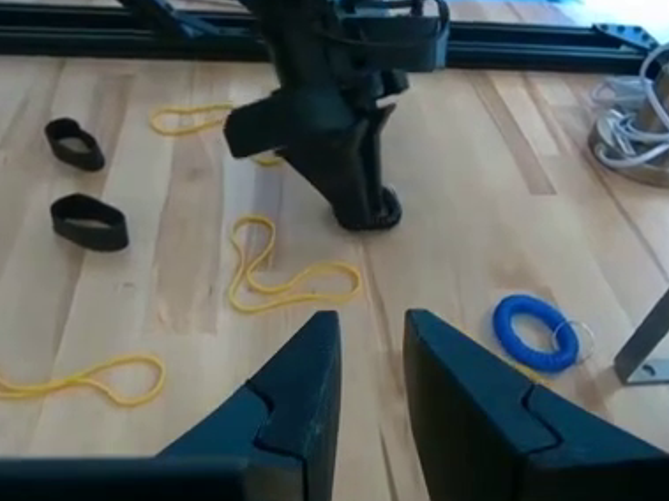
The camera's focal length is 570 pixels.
For the point at <89, 82> versus the point at <466, 299>, the deeper object is the point at <89, 82>.
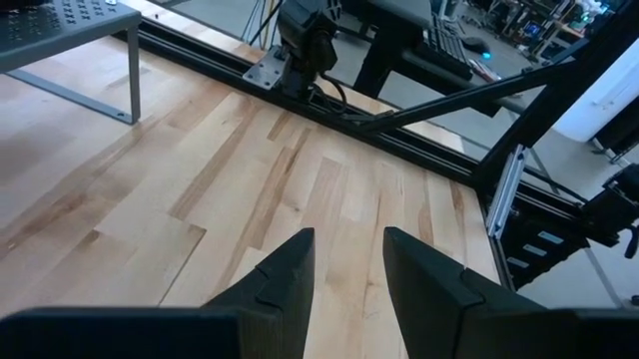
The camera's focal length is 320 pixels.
For the point at <555, 152> versus the point at <455, 245>, the deeper object is the point at <555, 152>.
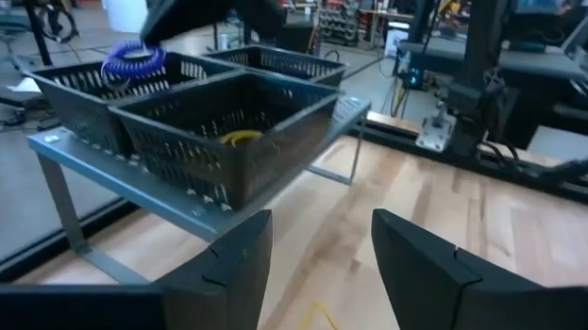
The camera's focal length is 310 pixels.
For the point at <402, 75> versus the point at <251, 304>, the deeper object is the point at <402, 75>.
